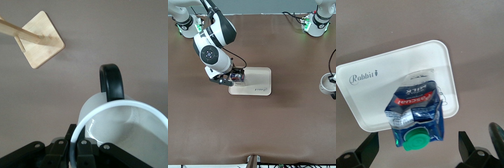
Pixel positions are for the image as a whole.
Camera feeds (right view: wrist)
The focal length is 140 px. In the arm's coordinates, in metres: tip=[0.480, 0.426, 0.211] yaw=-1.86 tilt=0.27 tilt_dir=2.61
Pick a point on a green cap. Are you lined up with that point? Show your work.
Green cap: pixel (415, 140)
Where the gripper would land: (418, 133)
Error right in the image ≈ -0.003 m
Error up in the image ≈ -0.007 m
Image right, in the arm's axes = (cos(yaw), sin(yaw)) = (cos(-1.86), sin(-1.86)) = (-0.285, -0.958)
Image up, in the arm's axes = (-sin(yaw), cos(yaw)) = (0.958, -0.285)
Move = error right · image right + error up · image up = -0.003 · (-0.285, -0.958) + (-0.007) · (0.958, -0.285) = (-0.006, 0.005) m
Goal = tip + move = (0.480, 0.426) + (-0.006, 0.005) = (0.474, 0.431) m
Distance to move = √((-0.006)² + 0.005²) = 0.008 m
Lined up (within 0.02 m)? 0.008 < 0.02, so yes
